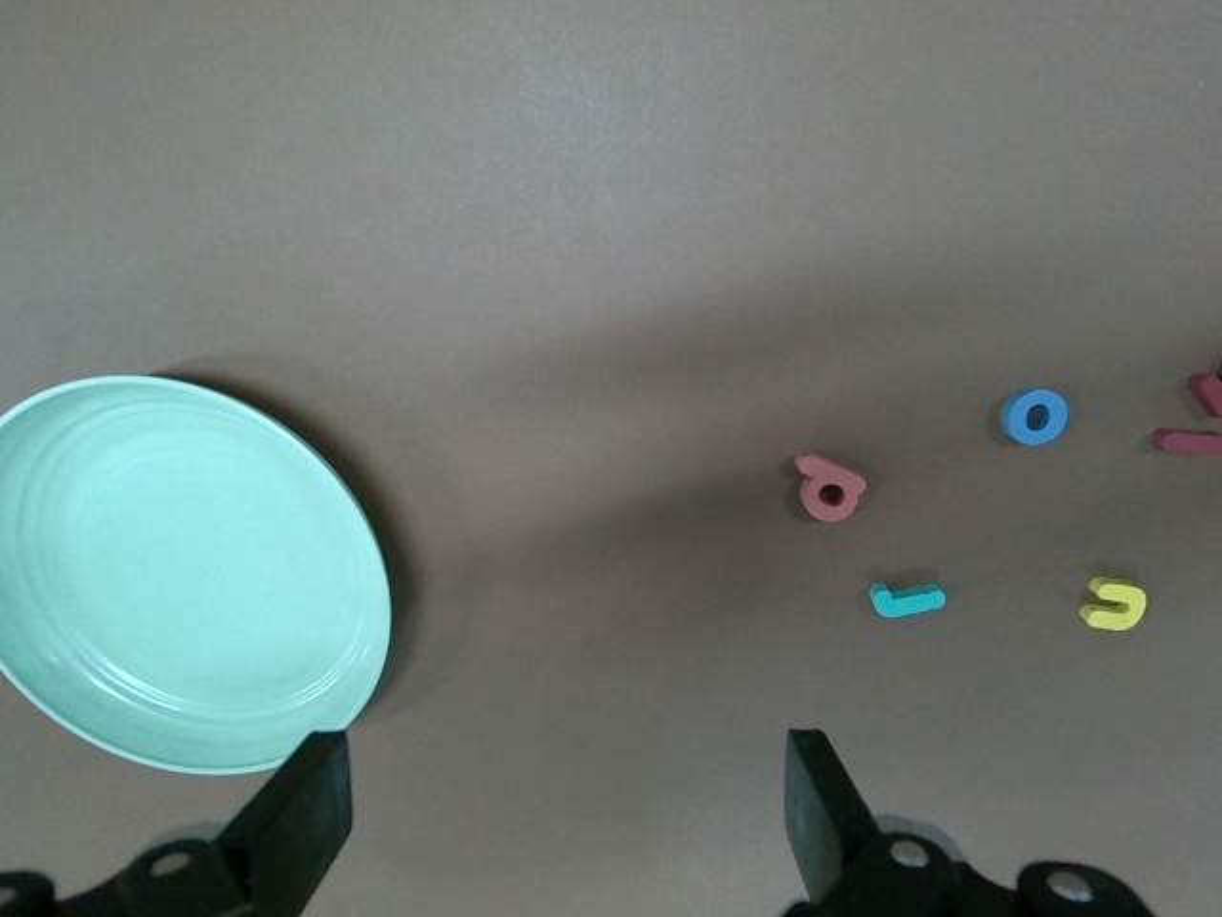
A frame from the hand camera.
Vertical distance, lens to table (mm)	316
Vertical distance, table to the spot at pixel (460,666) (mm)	0
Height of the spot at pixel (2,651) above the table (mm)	25
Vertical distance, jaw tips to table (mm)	178
